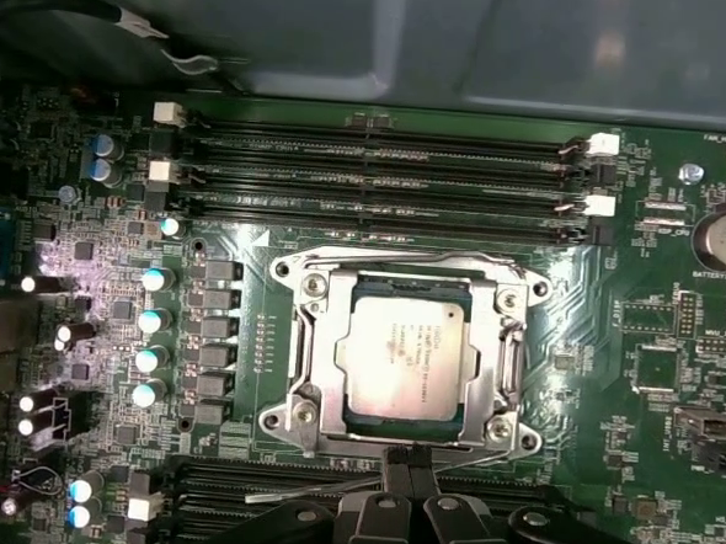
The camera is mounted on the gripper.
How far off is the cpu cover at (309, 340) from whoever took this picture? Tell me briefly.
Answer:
6.8 inches or so.
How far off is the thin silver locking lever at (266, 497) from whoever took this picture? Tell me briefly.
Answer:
6.7 inches or so.
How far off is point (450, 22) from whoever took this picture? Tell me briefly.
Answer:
4.8 inches or so.
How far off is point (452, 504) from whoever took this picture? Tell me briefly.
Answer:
4.4 inches or so.
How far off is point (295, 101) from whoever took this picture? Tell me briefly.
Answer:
7.1 inches or so.
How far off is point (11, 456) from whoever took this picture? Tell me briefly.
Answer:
7.0 inches or so.
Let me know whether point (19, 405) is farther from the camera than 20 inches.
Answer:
Nope
